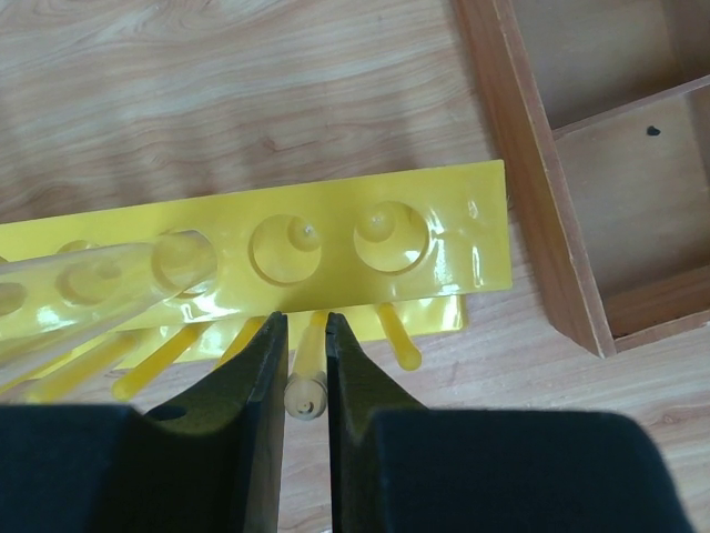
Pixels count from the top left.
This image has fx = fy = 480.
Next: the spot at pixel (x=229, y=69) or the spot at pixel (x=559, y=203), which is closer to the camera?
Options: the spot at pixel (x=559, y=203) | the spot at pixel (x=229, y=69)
the spot at pixel (x=559, y=203)
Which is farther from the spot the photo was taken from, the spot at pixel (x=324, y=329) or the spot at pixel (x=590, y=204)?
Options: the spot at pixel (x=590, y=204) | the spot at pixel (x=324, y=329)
the spot at pixel (x=590, y=204)
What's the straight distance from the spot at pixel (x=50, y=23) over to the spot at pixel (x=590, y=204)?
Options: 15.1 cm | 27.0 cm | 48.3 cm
27.0 cm
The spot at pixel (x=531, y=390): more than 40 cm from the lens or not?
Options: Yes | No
No
